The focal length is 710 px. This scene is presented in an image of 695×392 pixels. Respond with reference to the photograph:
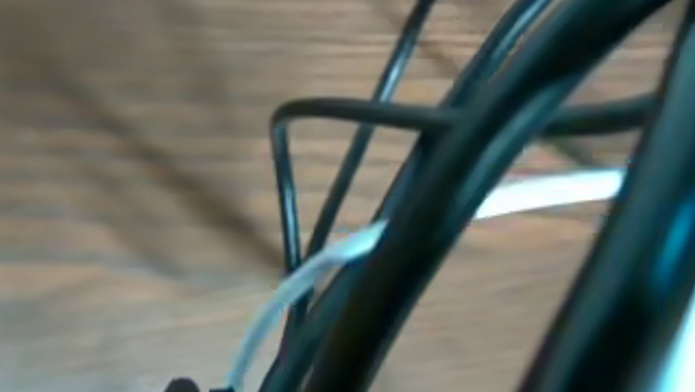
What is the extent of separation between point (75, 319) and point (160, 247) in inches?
1.50

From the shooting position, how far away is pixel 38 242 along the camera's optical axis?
0.759 feet

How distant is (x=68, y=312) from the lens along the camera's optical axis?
9.16 inches

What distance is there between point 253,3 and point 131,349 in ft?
0.455

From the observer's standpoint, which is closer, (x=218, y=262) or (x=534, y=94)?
(x=534, y=94)

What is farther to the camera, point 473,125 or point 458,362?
point 458,362

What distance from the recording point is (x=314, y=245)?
269mm

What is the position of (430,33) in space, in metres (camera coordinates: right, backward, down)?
(0.033, -0.302, -0.068)

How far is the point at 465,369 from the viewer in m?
0.288

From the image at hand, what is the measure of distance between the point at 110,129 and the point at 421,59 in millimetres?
131

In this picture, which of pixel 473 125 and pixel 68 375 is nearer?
pixel 473 125

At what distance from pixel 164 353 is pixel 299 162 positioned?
8.7cm

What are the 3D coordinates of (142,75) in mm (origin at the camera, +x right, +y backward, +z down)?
(-76, -253, -45)

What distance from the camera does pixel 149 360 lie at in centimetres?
24.1

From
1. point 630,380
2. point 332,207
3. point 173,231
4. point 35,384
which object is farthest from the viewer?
point 332,207

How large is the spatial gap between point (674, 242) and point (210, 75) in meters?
0.233

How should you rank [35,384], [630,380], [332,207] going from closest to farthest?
1. [630,380]
2. [35,384]
3. [332,207]

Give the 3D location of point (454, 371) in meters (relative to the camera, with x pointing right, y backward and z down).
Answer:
(0.040, -0.286, 0.068)

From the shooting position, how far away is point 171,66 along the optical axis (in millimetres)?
257

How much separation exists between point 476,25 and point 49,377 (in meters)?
0.221

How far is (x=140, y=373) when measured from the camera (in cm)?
23.9

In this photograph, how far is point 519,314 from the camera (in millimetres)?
301

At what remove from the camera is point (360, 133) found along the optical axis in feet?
0.929
